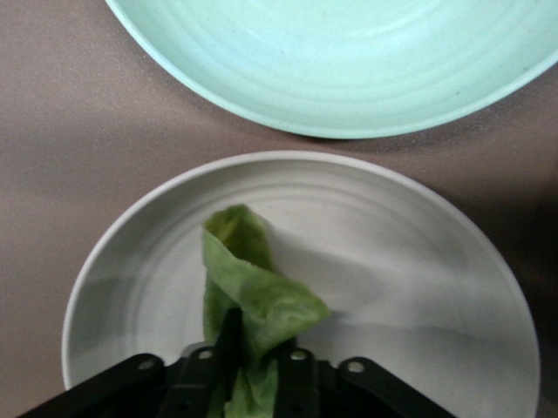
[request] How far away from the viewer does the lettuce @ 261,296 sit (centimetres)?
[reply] 12.7 cm.
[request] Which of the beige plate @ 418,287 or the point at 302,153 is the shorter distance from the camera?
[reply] The point at 302,153.
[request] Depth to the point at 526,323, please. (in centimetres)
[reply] 12.5 cm.
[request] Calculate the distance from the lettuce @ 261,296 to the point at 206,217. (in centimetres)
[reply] 4.2 cm.
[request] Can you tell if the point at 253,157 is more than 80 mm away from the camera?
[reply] Yes.
